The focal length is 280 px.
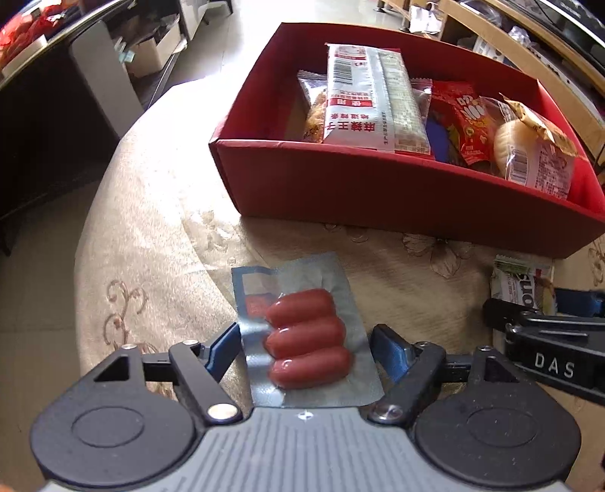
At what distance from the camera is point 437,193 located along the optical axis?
13.1 centimetres

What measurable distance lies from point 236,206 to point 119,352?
0.385ft

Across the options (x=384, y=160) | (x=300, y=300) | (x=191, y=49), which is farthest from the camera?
(x=191, y=49)

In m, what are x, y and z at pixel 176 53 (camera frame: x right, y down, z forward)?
(-0.370, -0.600, 0.575)

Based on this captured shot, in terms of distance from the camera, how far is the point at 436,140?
18.8 centimetres

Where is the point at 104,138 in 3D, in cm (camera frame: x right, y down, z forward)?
(-30.7, -18.9, 31.6)

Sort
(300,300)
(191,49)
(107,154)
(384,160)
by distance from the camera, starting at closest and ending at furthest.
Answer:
(384,160) < (300,300) < (107,154) < (191,49)

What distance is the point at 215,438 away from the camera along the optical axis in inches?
1.95

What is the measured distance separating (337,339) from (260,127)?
0.144 meters

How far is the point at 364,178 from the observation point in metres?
0.131

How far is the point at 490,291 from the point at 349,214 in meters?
0.110

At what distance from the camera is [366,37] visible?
7.42 inches

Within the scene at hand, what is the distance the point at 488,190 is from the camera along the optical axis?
0.119 metres

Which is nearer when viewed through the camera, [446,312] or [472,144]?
[446,312]

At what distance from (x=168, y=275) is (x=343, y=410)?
0.483ft

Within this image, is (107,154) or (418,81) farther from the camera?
(107,154)

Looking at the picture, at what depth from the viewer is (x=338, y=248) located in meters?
0.174

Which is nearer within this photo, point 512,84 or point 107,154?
point 512,84

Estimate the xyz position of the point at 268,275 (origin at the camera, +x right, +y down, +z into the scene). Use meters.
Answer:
(-0.020, 0.007, 0.154)

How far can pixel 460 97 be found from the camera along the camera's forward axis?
20.0 centimetres

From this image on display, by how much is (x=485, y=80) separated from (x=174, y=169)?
0.997ft

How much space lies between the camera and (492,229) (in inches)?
5.92

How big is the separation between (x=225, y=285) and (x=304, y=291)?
2.02 inches
